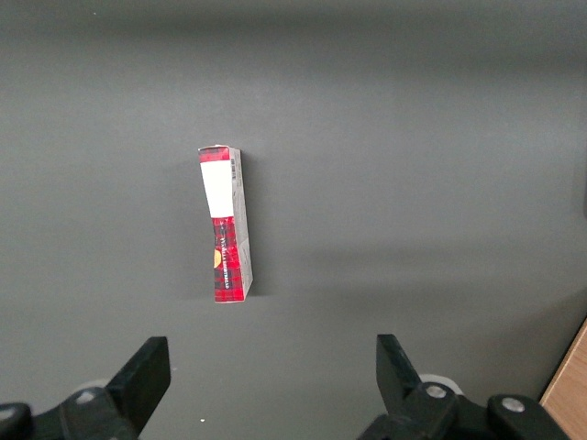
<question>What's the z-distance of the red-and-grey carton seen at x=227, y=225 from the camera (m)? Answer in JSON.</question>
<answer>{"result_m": 0.470}</answer>
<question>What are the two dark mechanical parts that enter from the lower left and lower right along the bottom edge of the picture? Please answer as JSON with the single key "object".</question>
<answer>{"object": "gripper jaws"}</answer>
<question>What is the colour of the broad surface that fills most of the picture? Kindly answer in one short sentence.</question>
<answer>The broad surface is grey.</answer>
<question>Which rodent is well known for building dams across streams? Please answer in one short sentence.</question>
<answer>The beaver is well known for building dams across streams.</answer>
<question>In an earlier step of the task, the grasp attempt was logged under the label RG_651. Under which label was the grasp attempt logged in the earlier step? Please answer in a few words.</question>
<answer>The label RG_651</answer>
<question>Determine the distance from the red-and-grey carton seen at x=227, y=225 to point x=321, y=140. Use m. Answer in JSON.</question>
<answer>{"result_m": 0.183}</answer>
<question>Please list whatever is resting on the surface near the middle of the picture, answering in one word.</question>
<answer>Carton</answer>
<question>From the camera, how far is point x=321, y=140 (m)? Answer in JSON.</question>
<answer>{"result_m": 0.519}</answer>
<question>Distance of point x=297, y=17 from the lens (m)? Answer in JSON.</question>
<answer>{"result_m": 0.487}</answer>
